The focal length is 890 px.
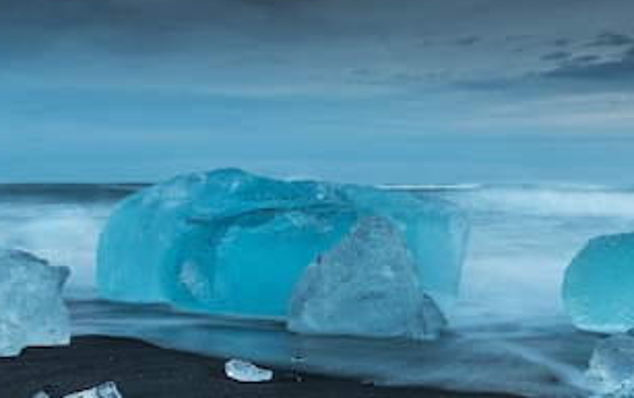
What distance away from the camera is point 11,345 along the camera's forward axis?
3.60 meters

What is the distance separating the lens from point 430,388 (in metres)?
3.37

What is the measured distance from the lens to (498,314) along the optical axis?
5855 millimetres

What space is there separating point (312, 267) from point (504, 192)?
14.2m

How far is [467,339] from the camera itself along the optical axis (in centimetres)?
477

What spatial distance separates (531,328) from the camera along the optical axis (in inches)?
208

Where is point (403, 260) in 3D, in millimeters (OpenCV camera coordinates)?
(452, 330, 4876)

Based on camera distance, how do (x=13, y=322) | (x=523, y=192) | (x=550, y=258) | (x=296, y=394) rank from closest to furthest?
(x=296, y=394), (x=13, y=322), (x=550, y=258), (x=523, y=192)

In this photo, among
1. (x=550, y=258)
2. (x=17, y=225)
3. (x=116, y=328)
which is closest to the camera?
(x=116, y=328)

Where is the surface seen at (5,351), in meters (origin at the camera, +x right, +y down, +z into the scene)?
(-1.29, 0.64, 3.58)

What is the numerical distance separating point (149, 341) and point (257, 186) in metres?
2.29

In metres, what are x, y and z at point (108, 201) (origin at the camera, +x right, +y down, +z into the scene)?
(-5.17, 0.06, 21.67)

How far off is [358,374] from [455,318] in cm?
212

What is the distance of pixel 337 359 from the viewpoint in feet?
13.0

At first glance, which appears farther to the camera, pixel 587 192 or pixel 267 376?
pixel 587 192

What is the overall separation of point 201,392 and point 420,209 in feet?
11.3

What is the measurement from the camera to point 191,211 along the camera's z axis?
6099 mm

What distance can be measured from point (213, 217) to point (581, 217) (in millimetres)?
10367

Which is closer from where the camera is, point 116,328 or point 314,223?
point 116,328

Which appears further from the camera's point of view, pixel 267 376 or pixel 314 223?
pixel 314 223

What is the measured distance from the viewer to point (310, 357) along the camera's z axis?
13.1 ft

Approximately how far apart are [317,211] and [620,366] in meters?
2.64

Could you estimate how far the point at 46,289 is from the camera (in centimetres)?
386
